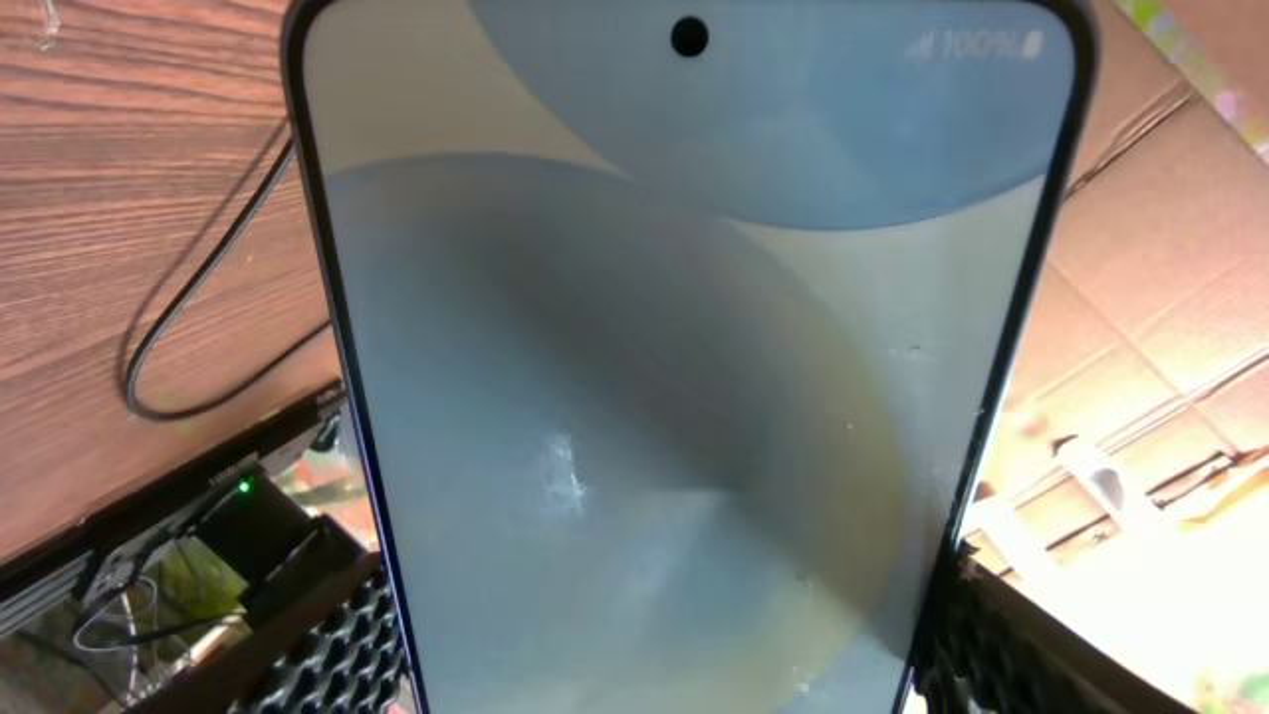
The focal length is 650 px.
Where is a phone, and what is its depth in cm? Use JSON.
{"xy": [685, 209], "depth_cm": 6.7}
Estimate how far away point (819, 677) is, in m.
0.095
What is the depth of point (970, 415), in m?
0.075
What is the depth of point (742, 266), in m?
0.069
